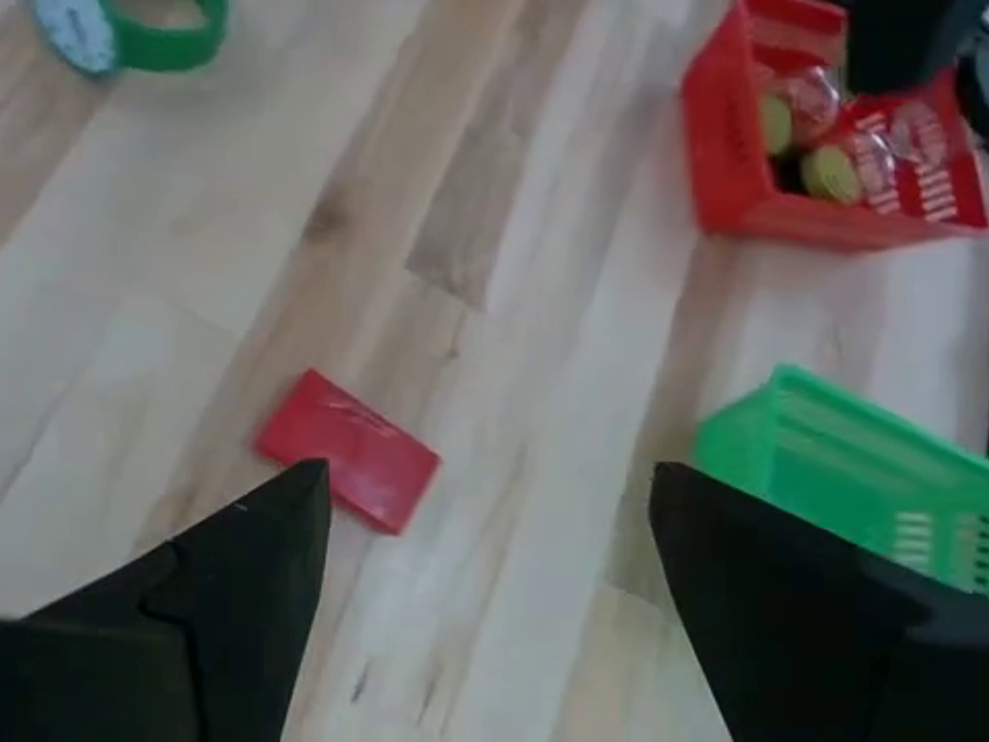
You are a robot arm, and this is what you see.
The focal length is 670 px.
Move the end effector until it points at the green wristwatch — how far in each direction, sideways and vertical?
Left by 13.2 cm / up by 8.5 cm.
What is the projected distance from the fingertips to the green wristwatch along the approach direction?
17.1 cm.
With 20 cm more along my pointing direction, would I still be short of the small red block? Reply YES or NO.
NO.
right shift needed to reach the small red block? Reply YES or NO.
NO.
